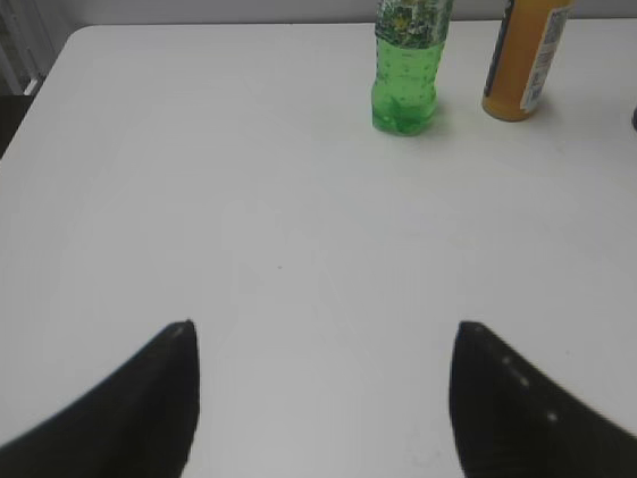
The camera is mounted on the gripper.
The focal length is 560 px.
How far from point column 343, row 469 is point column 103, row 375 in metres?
Approximately 0.17 m
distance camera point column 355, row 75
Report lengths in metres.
Approximately 0.61 m
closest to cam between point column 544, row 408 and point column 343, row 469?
Point column 544, row 408
